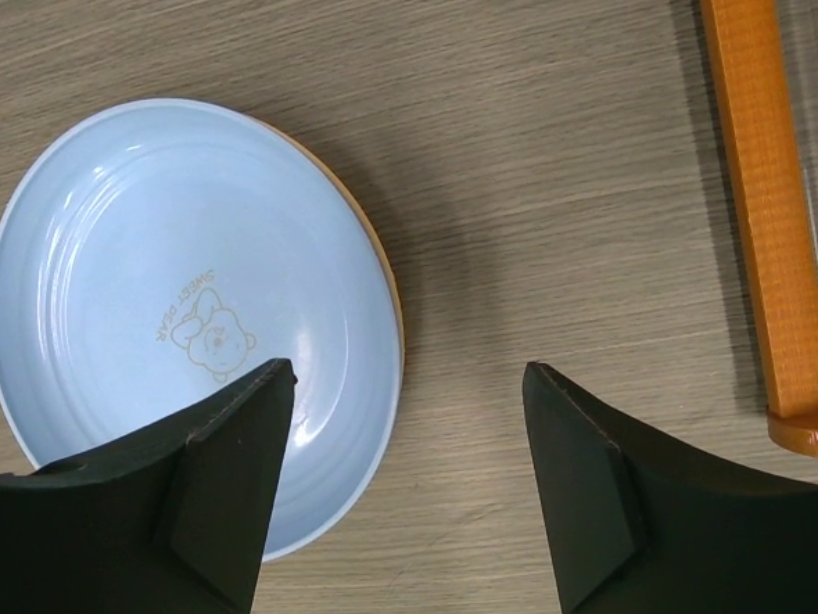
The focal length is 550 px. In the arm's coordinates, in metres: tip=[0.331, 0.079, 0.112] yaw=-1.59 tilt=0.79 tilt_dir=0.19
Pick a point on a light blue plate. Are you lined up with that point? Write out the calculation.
Light blue plate: pixel (178, 250)
Where the gripper would land if it went straight down: (451, 326)
Offset right in the image: about -0.124 m
Offset up in the image: about 0.033 m
Image right, in the arm's axes = (cos(yaw), sin(yaw)) = (cos(-1.59), sin(-1.59)) = (-0.019, -1.000)
Image up, in the arm's axes = (-sin(yaw), cos(yaw)) = (1.000, -0.019)
Move = offset right * image right + offset up * image up = -0.124 * (-0.019, -1.000) + 0.033 * (1.000, -0.019) = (0.035, 0.123) m
New position = tip + move = (0.331, 0.079) + (0.035, 0.123) = (0.366, 0.202) m
Distance to move = sqrt(0.035^2 + 0.123^2) = 0.128 m
Lined up (within 0.02 m)? 0.128 >= 0.02, so no
